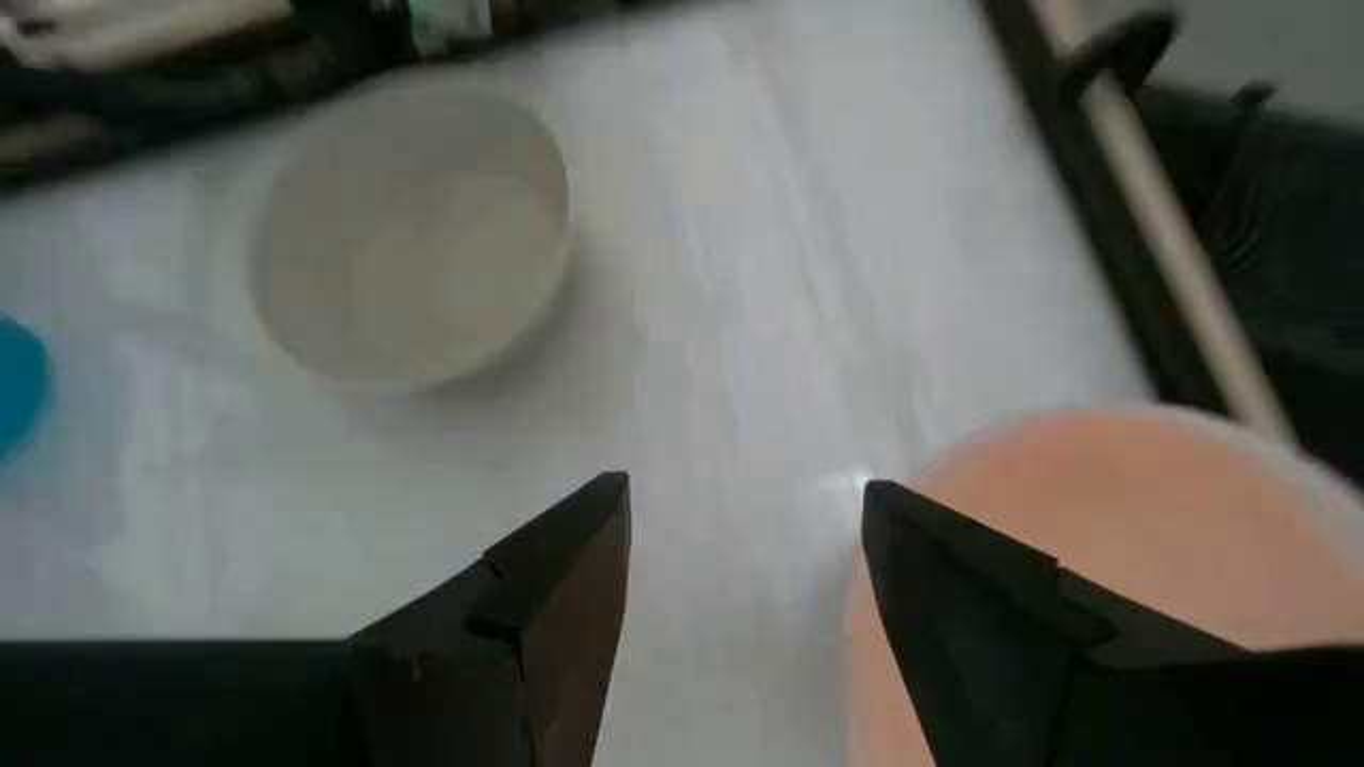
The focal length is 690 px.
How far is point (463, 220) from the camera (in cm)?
43.8
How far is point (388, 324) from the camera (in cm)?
42.2
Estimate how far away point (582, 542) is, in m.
0.079
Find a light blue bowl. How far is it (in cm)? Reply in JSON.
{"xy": [26, 382], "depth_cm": 41.2}
